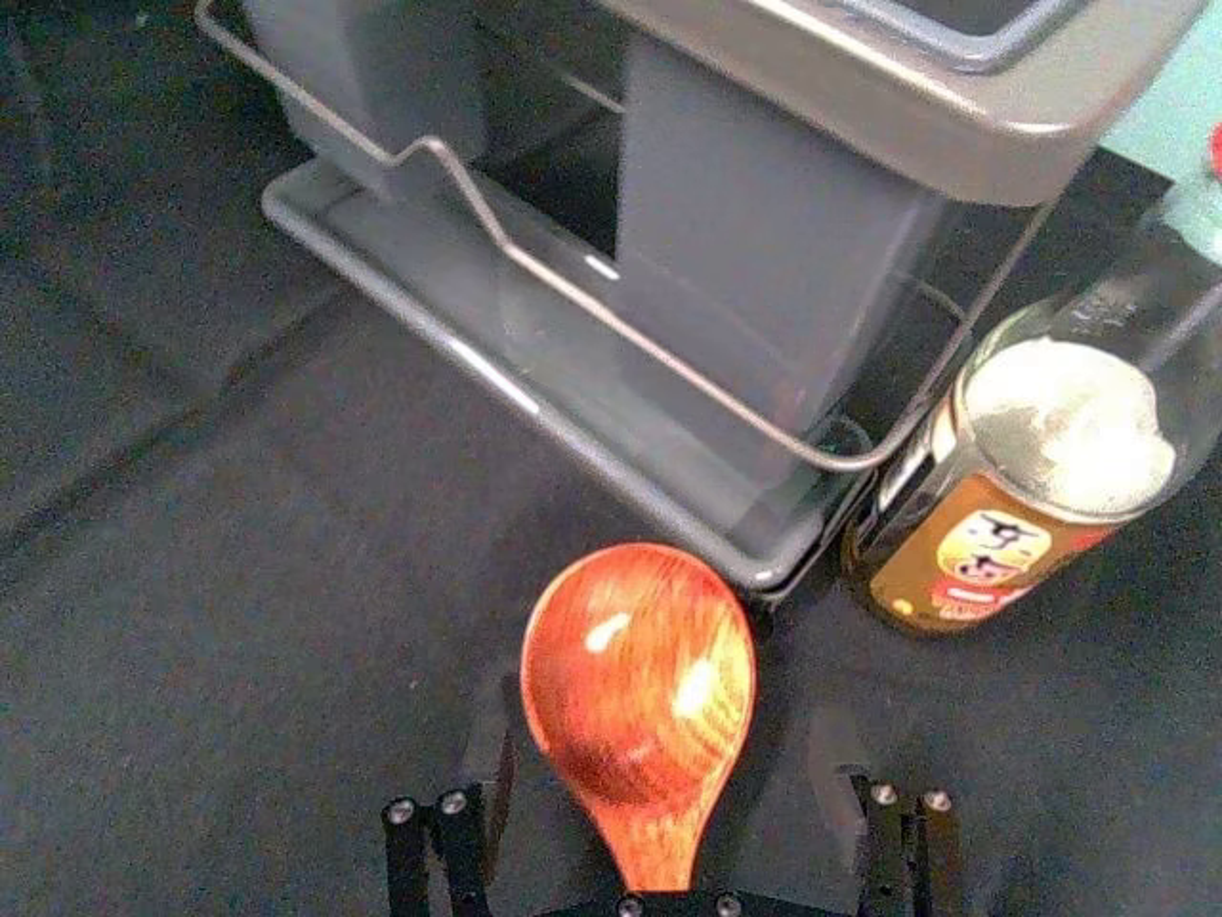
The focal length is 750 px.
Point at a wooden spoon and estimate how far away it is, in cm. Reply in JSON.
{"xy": [640, 669], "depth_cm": 19.8}
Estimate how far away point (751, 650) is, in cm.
19.1
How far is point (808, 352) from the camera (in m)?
0.153
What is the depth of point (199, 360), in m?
0.248
